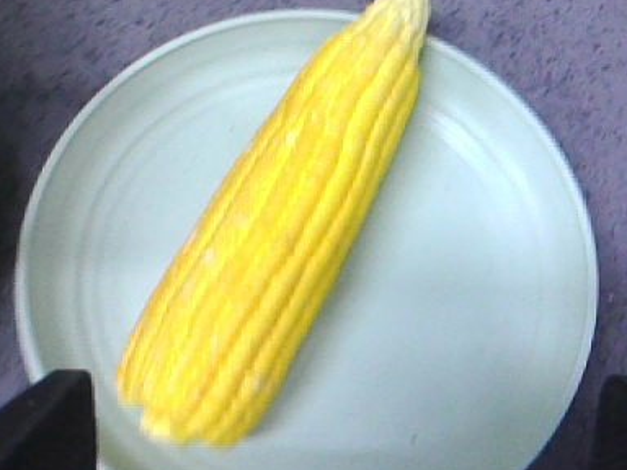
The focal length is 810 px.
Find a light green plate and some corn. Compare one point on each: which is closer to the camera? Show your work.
Light green plate: pixel (438, 369), depth ≈ 28.9 cm
Corn: pixel (227, 317), depth ≈ 24.8 cm
Depths: 24.8 < 28.9
Closer to the camera: corn
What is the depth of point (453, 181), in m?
0.307
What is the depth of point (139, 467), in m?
0.263
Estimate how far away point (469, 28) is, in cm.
34.3
